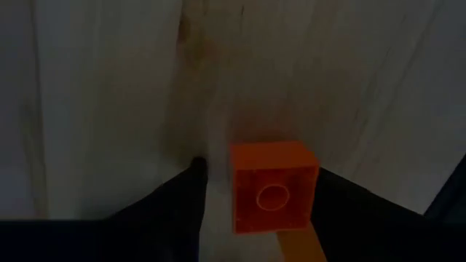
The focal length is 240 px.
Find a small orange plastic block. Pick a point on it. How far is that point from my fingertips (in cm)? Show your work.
Where the fingertips would meet: at (256, 174), depth ~ 11.0 cm
Small orange plastic block: at (275, 166), depth ~ 7.7 cm
Forward = object depth - fingertip depth = 7.7 - 11.0 = -3.3 cm
Right of the fingertips ~ 0.3 cm
Down from the fingertips ~ -0.8 cm
Total distance = sqrt(forward**2 + right**2 + down**2) = sqrt((-3.3)**2 + 0.3**2 + (-0.8)**2) = 3.4 cm
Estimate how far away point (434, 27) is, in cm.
8.8
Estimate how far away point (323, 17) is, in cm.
8.3
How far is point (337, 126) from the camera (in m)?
0.102
